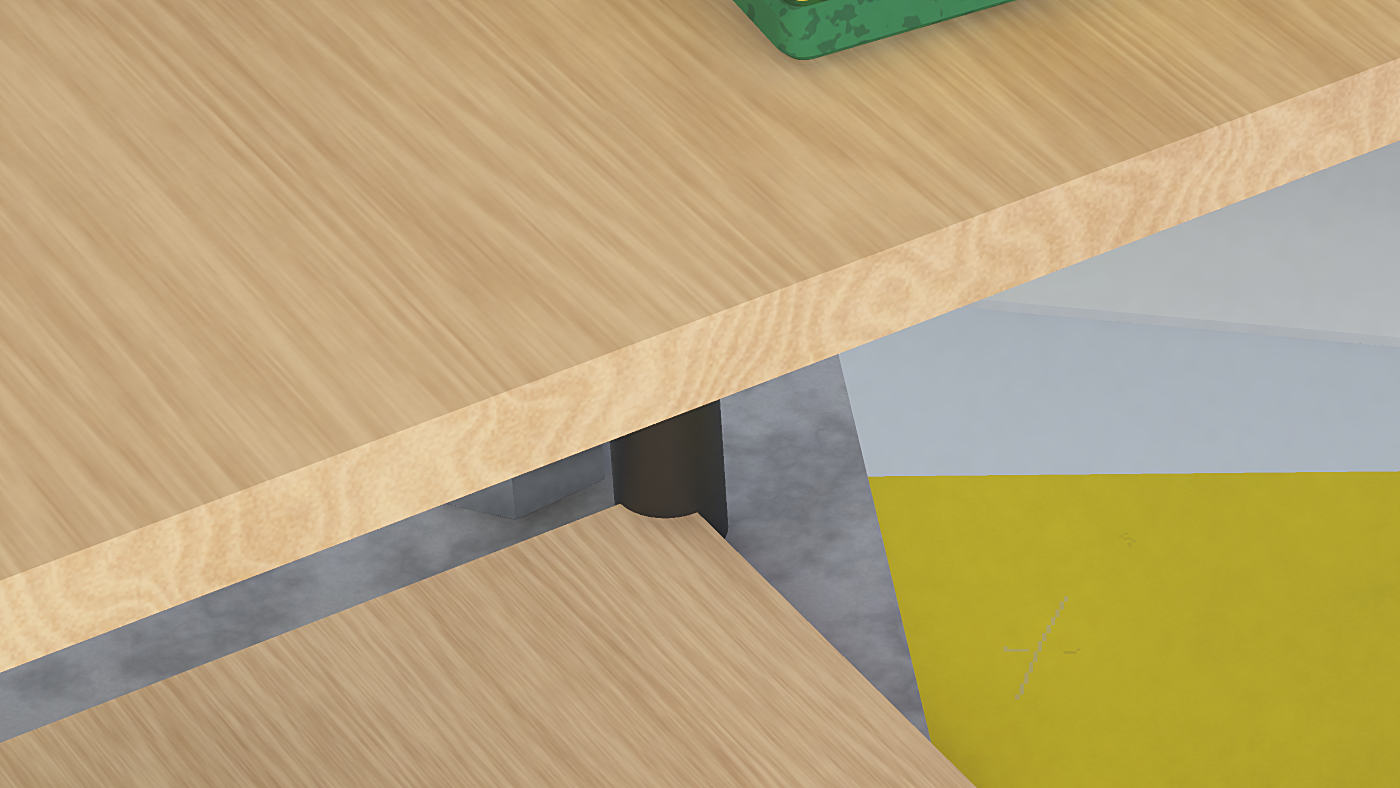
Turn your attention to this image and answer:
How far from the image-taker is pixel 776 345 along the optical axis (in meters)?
0.507

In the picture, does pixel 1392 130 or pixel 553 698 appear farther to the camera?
pixel 553 698

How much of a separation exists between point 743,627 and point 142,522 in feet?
1.413

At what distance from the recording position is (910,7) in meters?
0.535

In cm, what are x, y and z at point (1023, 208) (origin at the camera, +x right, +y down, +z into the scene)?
(3.0, -1.7, 51.4)

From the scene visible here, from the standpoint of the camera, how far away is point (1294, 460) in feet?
8.343

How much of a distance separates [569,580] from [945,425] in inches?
65.62

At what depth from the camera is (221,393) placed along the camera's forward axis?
1.624 ft

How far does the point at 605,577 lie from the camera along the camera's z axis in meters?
0.919

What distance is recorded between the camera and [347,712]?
2.932ft

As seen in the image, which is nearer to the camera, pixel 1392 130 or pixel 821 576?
pixel 1392 130

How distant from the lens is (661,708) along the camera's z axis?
89.0cm

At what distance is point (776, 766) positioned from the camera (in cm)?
87.6

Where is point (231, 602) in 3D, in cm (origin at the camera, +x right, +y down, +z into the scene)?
(-7.8, 3.5, 93.5)

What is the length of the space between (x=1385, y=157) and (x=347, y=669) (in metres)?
1.879

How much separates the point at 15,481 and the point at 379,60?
0.073 meters

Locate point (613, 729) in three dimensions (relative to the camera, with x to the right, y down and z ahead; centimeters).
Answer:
(-1.4, 5.3, 88.6)

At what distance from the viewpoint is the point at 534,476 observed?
947 millimetres

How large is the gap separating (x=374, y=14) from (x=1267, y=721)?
0.379m
